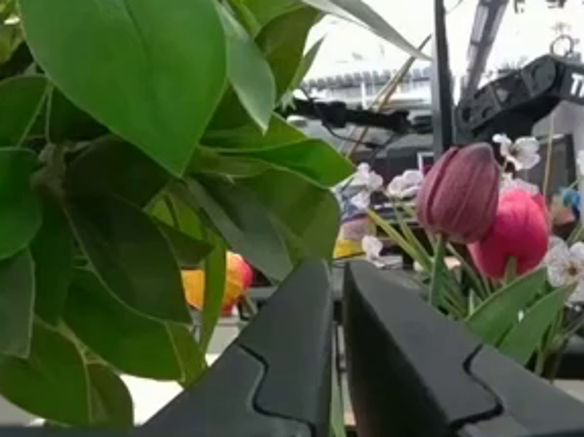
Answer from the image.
Of the spot at (x=263, y=391) and the spot at (x=528, y=220), which sits deeper in the scene?
spot at (x=528, y=220)
Estimate the camera's range to the spot at (x=442, y=183). Give it in centimetres. Leave out the unit.
31.5
Please report the distance between the lens and the spot at (x=308, y=206). Give it in centimetres. Leave out the unit.
15.1
What's the camera's distance to the spot at (x=519, y=255)? Give it in centimetres. Leave out the unit.
32.3
I'd like the distance from the camera to the spot at (x=469, y=242). Give it in centimetres. Leave out the unit.
32.0
How far is the spot at (x=135, y=90) from where the picture was taken? Give it in centimetres. Leave out the unit.
8.2
